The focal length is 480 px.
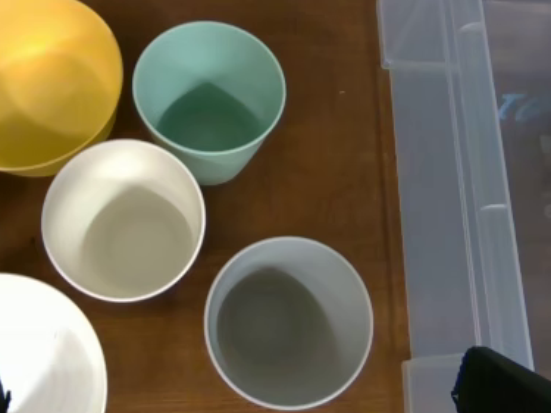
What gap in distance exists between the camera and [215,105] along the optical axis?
31.7 cm

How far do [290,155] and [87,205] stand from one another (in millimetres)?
139

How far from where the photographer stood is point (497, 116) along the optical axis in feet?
0.66

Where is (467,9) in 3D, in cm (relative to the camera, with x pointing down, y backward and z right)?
(-8.8, -21.9, 8.5)

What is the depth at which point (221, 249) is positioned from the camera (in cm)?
30.5

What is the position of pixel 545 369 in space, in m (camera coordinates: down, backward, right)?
(0.103, -0.313, 0.169)

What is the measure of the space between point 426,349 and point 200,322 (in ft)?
0.46

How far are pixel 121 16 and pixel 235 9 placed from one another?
0.09m

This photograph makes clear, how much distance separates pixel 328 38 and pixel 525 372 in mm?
317

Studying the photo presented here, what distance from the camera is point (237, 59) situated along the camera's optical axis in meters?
0.27

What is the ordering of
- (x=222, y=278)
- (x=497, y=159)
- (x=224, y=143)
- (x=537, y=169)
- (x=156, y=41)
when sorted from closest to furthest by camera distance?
(x=497, y=159)
(x=222, y=278)
(x=156, y=41)
(x=224, y=143)
(x=537, y=169)

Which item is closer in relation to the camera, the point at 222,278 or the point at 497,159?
the point at 497,159

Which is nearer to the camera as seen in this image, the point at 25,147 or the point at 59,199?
the point at 59,199

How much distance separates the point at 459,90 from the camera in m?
0.22

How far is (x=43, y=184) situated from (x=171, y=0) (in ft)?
0.54

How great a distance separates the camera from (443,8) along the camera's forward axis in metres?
0.25

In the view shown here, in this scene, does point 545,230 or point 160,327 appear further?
point 545,230

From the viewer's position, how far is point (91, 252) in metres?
0.28

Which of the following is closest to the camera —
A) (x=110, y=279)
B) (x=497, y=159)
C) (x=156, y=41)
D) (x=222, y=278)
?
(x=497, y=159)

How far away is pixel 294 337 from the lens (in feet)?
0.96

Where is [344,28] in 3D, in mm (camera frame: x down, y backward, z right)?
(-134, -365, 51)

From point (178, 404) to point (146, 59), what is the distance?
196 mm

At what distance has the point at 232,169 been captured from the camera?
0.897 ft
